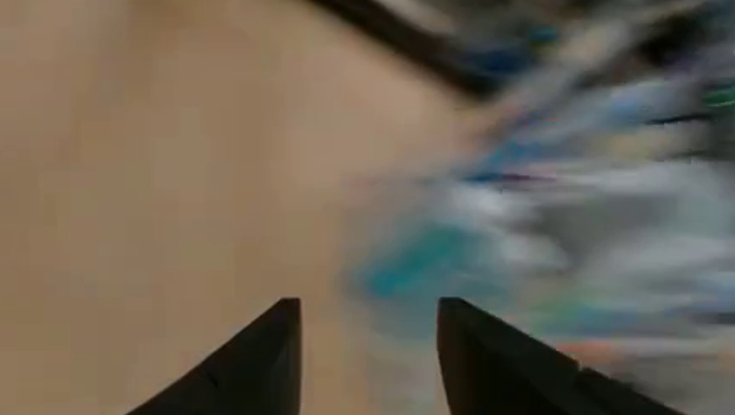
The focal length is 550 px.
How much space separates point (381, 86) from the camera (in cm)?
60.8

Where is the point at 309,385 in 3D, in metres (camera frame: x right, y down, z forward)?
(-0.031, 0.095, 0.286)

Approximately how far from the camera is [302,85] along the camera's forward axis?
47.3 centimetres

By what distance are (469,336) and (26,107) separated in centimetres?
25.5

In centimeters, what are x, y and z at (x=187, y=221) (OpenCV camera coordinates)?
(-9.8, 0.8, 28.7)

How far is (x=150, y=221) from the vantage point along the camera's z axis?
0.27 meters

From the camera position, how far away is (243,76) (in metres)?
0.41

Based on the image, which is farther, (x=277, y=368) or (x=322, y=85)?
(x=322, y=85)

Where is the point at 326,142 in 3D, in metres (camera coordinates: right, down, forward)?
(-0.035, -0.053, 0.447)

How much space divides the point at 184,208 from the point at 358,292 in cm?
12.7

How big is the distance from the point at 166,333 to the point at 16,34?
178mm

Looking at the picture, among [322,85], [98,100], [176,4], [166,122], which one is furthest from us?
[322,85]

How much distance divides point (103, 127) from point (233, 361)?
25.1 centimetres

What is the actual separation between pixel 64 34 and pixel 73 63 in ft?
0.07

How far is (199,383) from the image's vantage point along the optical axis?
0.07 metres

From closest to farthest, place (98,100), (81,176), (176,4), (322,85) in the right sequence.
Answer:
(81,176) → (98,100) → (176,4) → (322,85)

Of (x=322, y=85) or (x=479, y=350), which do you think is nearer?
(x=479, y=350)

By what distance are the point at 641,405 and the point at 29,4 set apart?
13.55 inches

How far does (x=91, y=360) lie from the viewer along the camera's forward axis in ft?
0.68

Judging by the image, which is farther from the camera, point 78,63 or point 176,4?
point 176,4

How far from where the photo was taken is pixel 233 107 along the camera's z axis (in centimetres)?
37.9

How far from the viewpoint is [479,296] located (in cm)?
30.9

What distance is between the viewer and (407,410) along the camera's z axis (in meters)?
0.33
